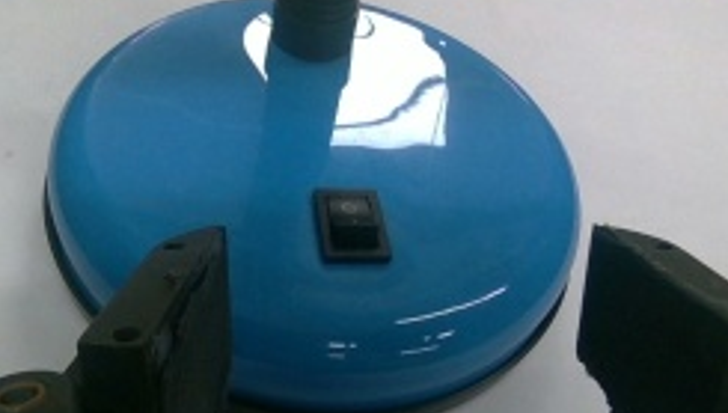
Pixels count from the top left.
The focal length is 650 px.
distance camera to point (616,87): 25.4 cm
distance from point (384,310) to point (616,87): 16.5 cm
distance camera to point (384,310): 13.5 cm
true distance point (539,13) to point (265,363): 21.3 cm
greater camera distance (point (10,271), point (539,13)): point (539,13)
point (494,411) distance to camera: 14.9 cm
camera depth of point (265,363): 12.9 cm
Distance (point (10,271), point (494,411)): 12.1 cm
